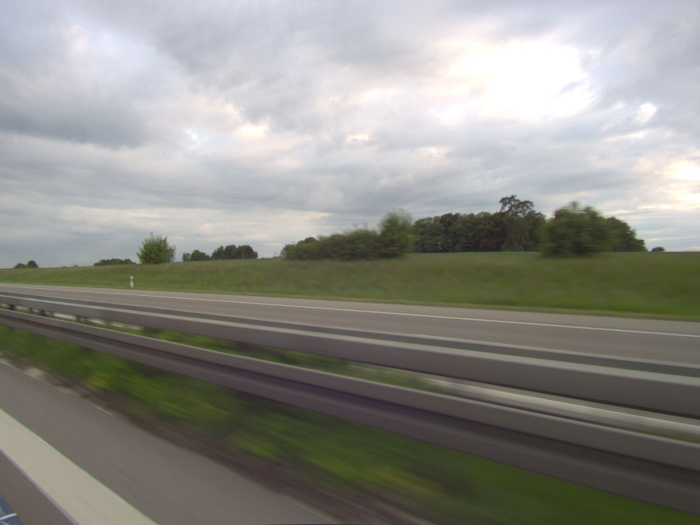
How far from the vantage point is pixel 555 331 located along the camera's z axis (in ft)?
39.3

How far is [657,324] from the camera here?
43.7 ft

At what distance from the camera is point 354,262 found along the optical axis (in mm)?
36555

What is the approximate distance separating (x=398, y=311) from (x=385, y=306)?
2438 mm

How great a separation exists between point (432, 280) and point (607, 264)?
29.0 ft

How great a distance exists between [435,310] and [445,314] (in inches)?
52.9

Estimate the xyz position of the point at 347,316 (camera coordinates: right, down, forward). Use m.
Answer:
(-0.13, 1.89, 15.64)

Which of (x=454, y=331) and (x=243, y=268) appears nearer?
(x=454, y=331)

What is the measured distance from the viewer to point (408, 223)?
35.2 meters

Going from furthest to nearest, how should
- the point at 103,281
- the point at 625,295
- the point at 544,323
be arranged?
the point at 103,281, the point at 625,295, the point at 544,323

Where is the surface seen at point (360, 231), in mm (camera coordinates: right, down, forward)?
(841, -2591, 37369)

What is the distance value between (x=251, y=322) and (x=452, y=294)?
11050 millimetres

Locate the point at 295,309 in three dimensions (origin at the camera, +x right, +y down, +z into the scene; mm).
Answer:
(-2372, 1933, 18511)

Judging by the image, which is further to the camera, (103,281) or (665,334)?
(103,281)

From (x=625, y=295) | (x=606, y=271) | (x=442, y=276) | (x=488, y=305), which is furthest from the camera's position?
(x=442, y=276)

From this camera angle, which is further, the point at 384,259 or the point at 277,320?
the point at 384,259

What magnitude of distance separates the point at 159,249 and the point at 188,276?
18.0 m

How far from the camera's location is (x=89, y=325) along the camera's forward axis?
38.0 feet

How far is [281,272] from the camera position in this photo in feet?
114

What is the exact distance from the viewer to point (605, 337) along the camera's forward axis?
10872 millimetres

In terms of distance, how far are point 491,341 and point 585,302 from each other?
932cm

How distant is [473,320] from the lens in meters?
14.6

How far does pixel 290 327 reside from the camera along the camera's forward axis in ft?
43.2
